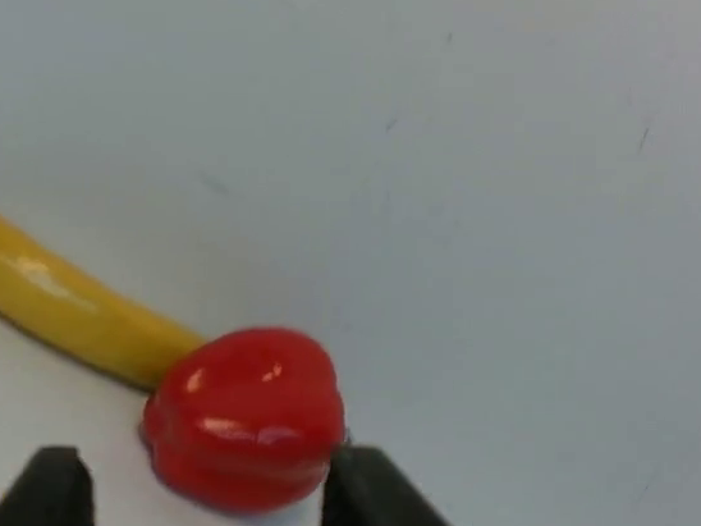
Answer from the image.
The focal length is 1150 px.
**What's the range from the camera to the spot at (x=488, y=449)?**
62.6 cm or so.

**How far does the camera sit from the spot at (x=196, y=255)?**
Somewhere near 58.2 cm.

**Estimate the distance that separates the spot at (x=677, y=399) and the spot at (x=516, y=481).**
About 9.1 cm apart.

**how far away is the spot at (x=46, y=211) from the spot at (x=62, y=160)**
~2.9 cm

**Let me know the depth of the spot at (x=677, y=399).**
The depth is 61.6 cm.

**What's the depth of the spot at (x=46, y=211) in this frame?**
I'd say 57.2 cm.

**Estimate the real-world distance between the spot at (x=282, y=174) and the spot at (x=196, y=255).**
Roughly 6.1 cm.

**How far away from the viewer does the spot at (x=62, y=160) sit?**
That's 56.1 cm.

